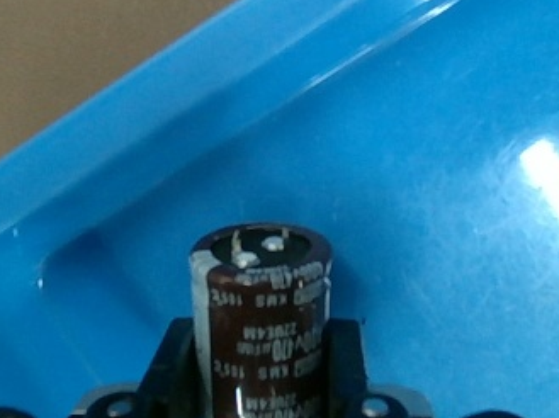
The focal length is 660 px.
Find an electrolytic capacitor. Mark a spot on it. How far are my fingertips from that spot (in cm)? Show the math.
Where the fingertips would meet: pixel (263, 382), depth ≈ 16.4 cm
Electrolytic capacitor: pixel (260, 345), depth ≈ 13.0 cm
Ahead = object depth - fingertip depth = 13.0 - 16.4 = -3.4 cm
Right of the fingertips ≈ 0.2 cm
Down from the fingertips ≈ -2.0 cm
Straight-line distance = √(ahead² + right² + down²) = √((-3.4)² + 0.2² + (-2.0)²) = 3.9 cm
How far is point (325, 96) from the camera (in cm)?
16.3
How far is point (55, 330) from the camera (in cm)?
17.4
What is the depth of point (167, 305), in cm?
17.3
